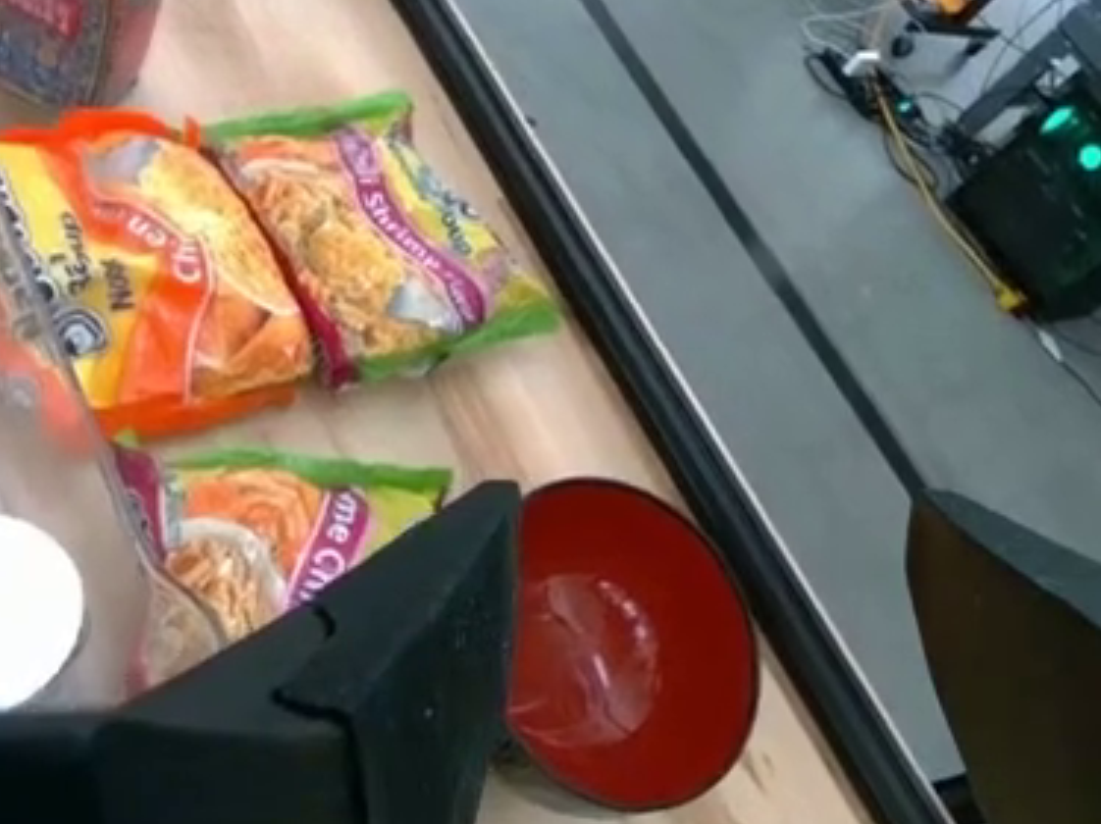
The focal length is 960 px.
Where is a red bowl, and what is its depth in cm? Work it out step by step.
Pixel: (616, 654)
Opposite edges: (623, 811), (648, 494)
Span in the image = sqrt((648 - 623)^2 + (811 - 494)^2) = 318 px
Real span ≈ 11.1 cm
Depth = focal length * real span / span in the image = 960 * 11.1 / 318 = 33.5 cm
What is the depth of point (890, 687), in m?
1.70
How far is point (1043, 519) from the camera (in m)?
2.24
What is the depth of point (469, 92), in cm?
52.2
